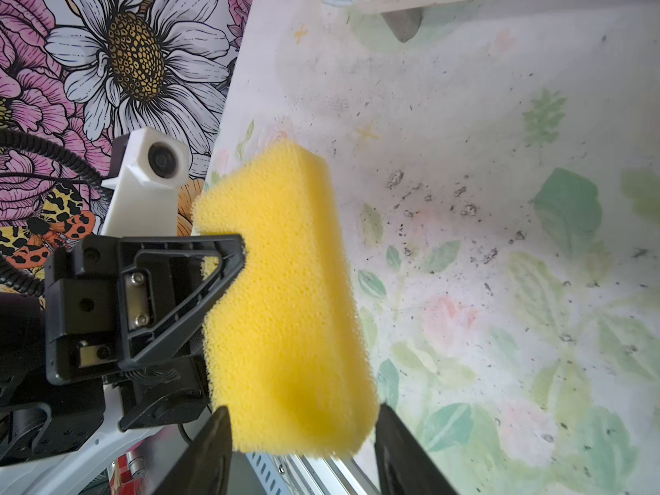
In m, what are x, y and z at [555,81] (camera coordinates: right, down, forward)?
(0.149, -0.103, 0.207)

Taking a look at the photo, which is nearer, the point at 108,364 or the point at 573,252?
the point at 108,364

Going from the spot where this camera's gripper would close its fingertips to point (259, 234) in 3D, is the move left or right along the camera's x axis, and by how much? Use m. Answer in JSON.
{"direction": "left", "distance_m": 0.021}

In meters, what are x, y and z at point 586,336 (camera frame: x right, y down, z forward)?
(0.155, 0.051, 0.183)

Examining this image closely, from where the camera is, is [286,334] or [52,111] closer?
[286,334]

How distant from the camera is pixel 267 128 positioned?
0.40 meters

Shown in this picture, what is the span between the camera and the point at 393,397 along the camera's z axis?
250 mm

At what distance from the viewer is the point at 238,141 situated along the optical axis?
17.39 inches

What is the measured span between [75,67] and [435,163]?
491 millimetres

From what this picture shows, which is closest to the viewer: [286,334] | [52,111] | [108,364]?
[286,334]

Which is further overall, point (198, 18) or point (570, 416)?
point (198, 18)

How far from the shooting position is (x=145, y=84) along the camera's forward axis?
16.92 inches

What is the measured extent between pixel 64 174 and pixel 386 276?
50.1 centimetres

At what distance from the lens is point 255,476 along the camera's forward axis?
1.132ft

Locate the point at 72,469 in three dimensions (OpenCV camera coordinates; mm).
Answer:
(-243, 196, 227)

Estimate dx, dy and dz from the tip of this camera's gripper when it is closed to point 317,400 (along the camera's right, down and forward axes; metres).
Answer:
(0.005, 0.000, 0.013)

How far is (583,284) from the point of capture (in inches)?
7.38

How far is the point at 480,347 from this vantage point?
0.705 feet

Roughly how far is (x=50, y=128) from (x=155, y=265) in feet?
1.37

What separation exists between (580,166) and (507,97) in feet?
0.22

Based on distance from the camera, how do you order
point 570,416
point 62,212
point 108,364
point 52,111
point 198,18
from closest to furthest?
1. point 108,364
2. point 570,416
3. point 52,111
4. point 62,212
5. point 198,18

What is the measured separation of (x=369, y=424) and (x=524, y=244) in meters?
0.17

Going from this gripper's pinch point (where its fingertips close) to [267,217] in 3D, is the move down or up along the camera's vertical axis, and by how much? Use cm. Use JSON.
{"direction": "up", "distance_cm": 6.7}

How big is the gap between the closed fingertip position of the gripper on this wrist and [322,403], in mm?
14

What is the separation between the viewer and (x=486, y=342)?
21.4 centimetres

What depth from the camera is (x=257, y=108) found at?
0.42 m

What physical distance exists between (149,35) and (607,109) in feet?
1.78
